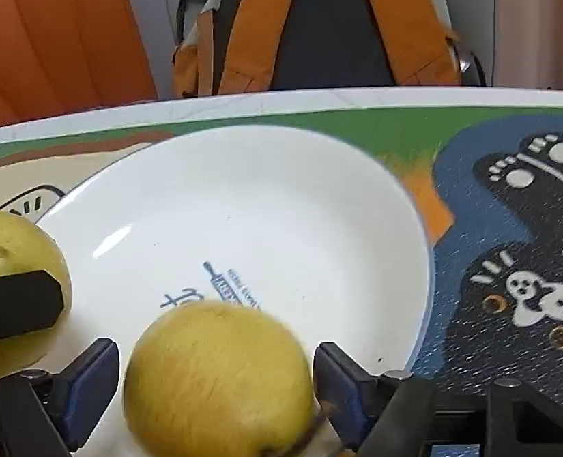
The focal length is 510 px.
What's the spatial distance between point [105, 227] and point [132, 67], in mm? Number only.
725
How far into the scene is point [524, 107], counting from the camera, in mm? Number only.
298
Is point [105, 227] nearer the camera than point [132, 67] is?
Yes
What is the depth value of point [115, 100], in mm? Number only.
952
